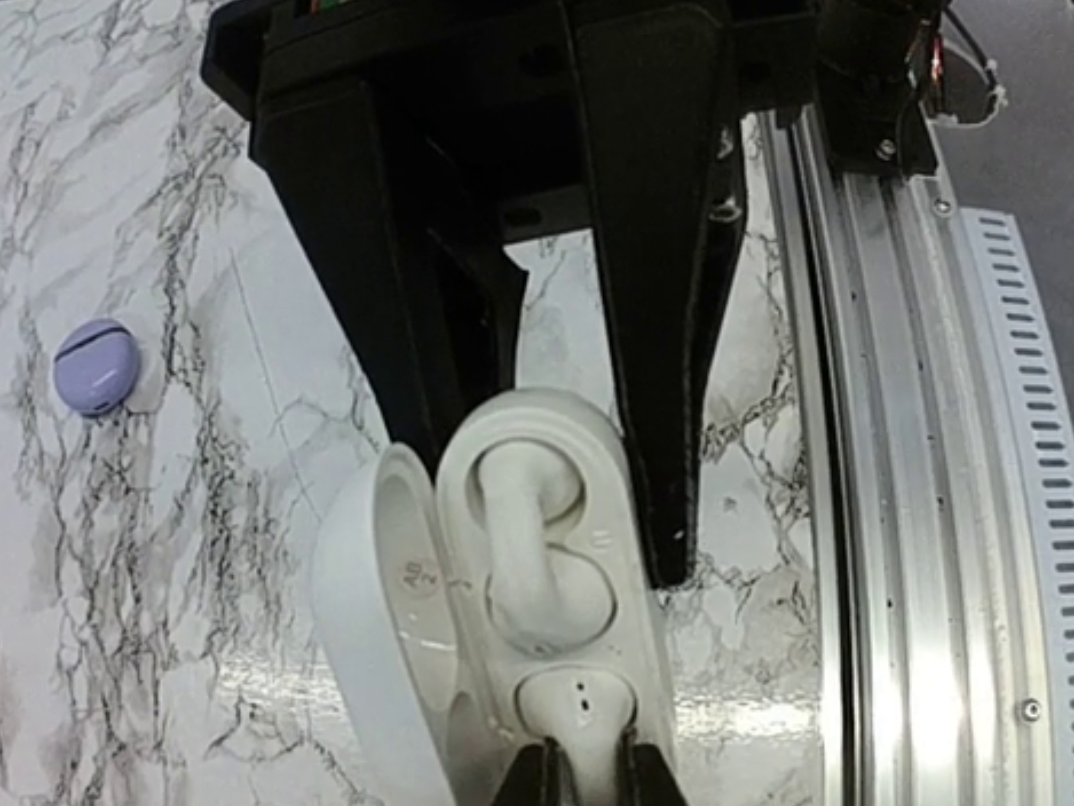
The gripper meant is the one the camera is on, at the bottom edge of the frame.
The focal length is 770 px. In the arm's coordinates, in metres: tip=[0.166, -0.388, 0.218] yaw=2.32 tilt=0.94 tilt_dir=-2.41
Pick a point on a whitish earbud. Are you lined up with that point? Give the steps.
Whitish earbud: at (580, 708)
Going straight down, the gripper lands at: (589, 777)
Error right in the image ≈ -0.001 m
Error up in the image ≈ 0.009 m
Image right, in the arm's axes = (cos(yaw), sin(yaw)) = (cos(2.32), sin(2.32)) = (-0.681, 0.732)
Image up, in the arm's axes = (-sin(yaw), cos(yaw)) = (-0.732, -0.681)
Move = error right × image right + error up × image up = -0.001 × (-0.681, 0.732) + 0.009 × (-0.732, -0.681) = (-0.006, -0.007) m
New position = tip + move = (0.166, -0.388) + (-0.006, -0.007) = (0.160, -0.395) m
Length of the move = √((-0.006)² + (-0.007)²) = 0.009 m
Lined up (within 0.02 m)? 0.009 < 0.02, so yes
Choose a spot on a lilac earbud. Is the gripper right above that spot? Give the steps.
Lilac earbud: at (97, 360)
Going straight down, the gripper lands at: (589, 777)
Error right in the image ≈ -0.240 m
Error up in the image ≈ 0.173 m
Image right, in the arm's axes = (cos(yaw), sin(yaw)) = (cos(2.32), sin(2.32)) = (-0.681, 0.732)
Image up, in the arm's axes = (-sin(yaw), cos(yaw)) = (-0.732, -0.681)
Move = error right × image right + error up × image up = -0.240 × (-0.681, 0.732) + 0.173 × (-0.732, -0.681) = (0.037, -0.293) m
New position = tip + move = (0.166, -0.388) + (0.037, -0.293) = (0.203, -0.681) m
Length of the move = √(0.037² + (-0.293)²) = 0.295 m
Lined up (within 0.02 m)? 0.295 ≥ 0.02, so no
